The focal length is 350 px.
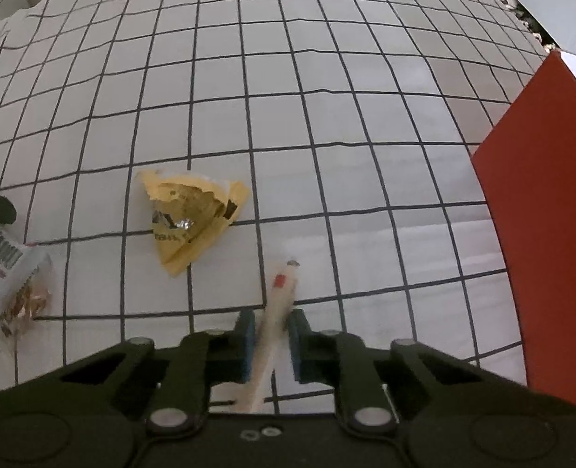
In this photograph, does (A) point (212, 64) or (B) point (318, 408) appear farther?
(A) point (212, 64)

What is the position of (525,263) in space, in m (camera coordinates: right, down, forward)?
(0.141, 0.017, 0.170)

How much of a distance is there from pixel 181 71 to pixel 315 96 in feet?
0.33

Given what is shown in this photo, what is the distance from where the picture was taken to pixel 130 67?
0.759 ft

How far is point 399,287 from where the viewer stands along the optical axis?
179 mm

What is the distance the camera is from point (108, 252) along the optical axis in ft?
0.58

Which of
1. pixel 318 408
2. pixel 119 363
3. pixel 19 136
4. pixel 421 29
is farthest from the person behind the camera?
pixel 421 29

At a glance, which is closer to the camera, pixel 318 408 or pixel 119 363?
pixel 119 363

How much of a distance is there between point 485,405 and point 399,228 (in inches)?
5.72

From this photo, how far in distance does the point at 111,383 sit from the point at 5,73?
353mm

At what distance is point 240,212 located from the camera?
19.0 cm

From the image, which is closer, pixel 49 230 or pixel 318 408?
pixel 318 408

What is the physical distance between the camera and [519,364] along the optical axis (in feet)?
0.54

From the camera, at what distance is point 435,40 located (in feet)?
0.88

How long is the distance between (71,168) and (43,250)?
5.8 centimetres

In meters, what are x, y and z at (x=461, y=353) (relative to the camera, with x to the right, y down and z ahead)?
(0.096, 0.065, 0.167)

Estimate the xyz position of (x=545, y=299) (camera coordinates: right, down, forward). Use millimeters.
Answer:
(145, 36, 152)

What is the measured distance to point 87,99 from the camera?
0.22 metres

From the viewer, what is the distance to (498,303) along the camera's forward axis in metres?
0.18

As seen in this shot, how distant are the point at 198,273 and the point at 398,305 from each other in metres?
0.11

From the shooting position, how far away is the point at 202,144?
0.21 m

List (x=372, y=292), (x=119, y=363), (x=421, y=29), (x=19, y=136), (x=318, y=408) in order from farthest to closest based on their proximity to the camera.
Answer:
(x=421, y=29) → (x=19, y=136) → (x=372, y=292) → (x=318, y=408) → (x=119, y=363)

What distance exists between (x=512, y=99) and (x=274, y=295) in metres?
0.27
